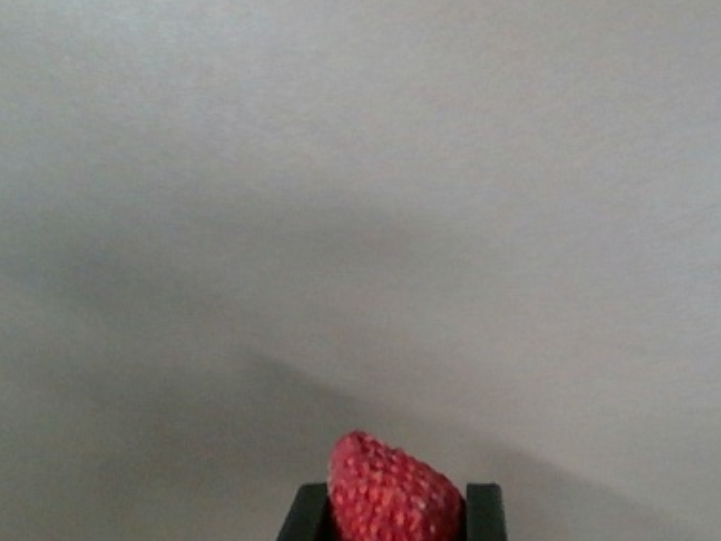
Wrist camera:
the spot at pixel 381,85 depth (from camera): 213 millimeters
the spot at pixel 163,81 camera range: 229 millimeters
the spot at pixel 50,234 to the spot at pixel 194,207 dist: 47 millimeters
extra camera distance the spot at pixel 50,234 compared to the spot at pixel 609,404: 40 millimeters
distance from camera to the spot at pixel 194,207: 226 millimeters
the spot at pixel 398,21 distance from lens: 211 millimeters
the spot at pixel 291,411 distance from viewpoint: 221 millimeters
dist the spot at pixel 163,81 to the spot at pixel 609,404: 161 millimeters
